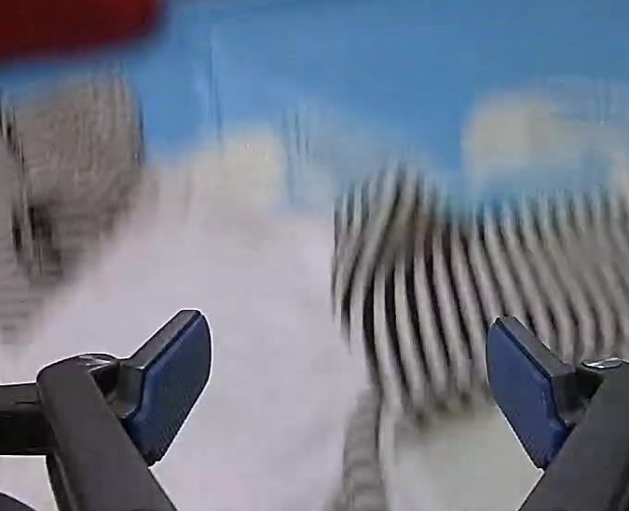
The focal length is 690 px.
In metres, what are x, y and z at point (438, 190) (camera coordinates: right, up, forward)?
(0.105, 0.055, 0.582)

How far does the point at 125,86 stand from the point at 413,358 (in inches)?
19.52

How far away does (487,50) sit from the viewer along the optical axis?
0.804m

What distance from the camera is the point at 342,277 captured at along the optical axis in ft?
1.654

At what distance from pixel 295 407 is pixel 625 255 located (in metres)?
0.267

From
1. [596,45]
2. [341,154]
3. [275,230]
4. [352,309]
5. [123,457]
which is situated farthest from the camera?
[596,45]

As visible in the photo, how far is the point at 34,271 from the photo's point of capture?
1.770 ft

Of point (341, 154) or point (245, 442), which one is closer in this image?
point (245, 442)

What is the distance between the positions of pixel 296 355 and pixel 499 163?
277mm

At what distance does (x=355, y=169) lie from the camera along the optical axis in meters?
0.623

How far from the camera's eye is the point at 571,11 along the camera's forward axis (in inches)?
34.91

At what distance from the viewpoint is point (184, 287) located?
0.516m

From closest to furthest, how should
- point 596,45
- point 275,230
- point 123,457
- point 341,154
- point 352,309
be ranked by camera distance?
point 123,457 → point 352,309 → point 275,230 → point 341,154 → point 596,45

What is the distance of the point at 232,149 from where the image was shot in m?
0.676

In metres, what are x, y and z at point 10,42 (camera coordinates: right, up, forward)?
(-0.440, 0.293, 0.897)

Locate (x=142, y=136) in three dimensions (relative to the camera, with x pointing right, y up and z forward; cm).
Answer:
(-18.1, 12.2, 70.6)

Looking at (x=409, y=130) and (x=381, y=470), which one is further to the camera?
(x=409, y=130)

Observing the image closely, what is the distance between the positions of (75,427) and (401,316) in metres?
0.393

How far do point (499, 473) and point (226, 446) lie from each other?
15.5 cm

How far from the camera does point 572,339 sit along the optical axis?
0.427 metres

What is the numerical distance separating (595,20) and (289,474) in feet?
2.487

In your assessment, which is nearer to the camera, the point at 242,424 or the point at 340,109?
the point at 242,424

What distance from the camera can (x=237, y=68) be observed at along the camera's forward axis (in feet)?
2.719
